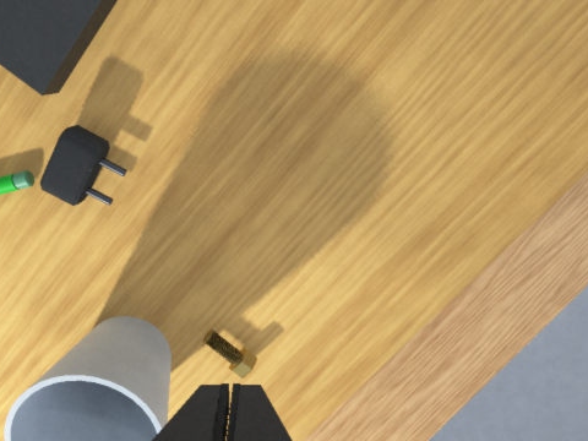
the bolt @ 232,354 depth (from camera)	31.1 cm
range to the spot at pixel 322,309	31.7 cm
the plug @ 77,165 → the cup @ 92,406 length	15.1 cm
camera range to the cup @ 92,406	30.4 cm
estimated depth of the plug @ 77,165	25.9 cm
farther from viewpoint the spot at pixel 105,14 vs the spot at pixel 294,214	the spot at pixel 294,214
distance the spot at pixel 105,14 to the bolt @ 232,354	20.7 cm
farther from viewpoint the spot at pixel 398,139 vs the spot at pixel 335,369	the spot at pixel 335,369
